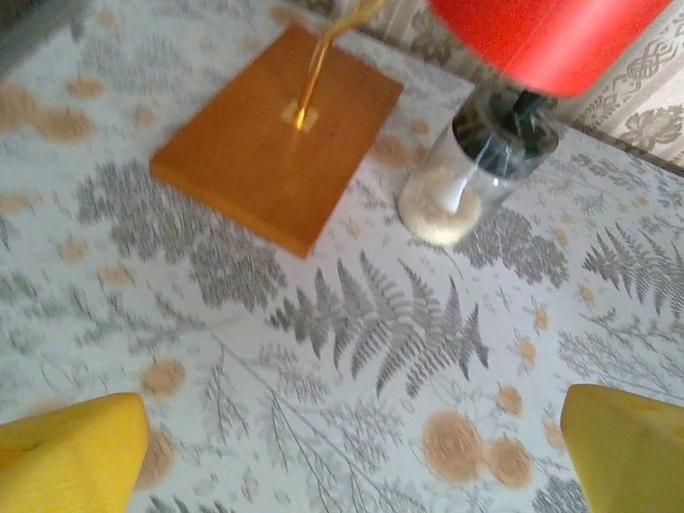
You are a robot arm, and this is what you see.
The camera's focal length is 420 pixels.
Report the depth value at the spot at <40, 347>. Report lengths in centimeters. Estimated at 21.4 centimeters.
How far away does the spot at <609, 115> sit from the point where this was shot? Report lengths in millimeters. Maybe 483 millimeters.
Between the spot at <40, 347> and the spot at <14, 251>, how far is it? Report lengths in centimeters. Roughly 6.1 centimeters in a straight line.
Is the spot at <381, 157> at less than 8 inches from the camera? No
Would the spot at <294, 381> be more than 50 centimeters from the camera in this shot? No
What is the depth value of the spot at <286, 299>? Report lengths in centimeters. Roughly 26.9 centimeters.
